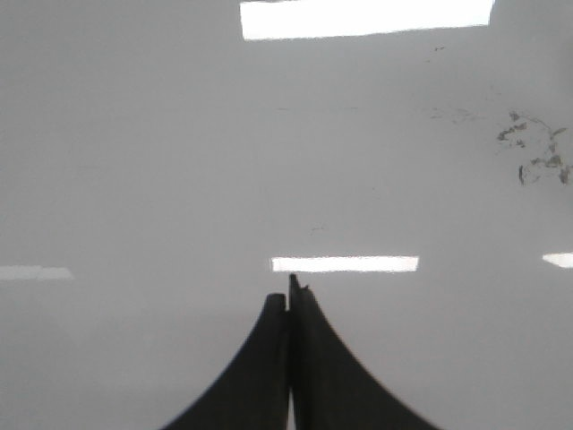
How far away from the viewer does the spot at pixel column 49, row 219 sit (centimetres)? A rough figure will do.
approx. 35 cm

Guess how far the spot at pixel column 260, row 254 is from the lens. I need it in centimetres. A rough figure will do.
approx. 34 cm

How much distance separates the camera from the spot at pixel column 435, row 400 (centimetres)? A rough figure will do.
approx. 32 cm

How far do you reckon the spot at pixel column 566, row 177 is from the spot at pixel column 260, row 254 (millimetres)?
approx. 243 mm

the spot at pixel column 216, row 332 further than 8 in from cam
yes

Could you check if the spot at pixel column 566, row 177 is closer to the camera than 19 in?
yes

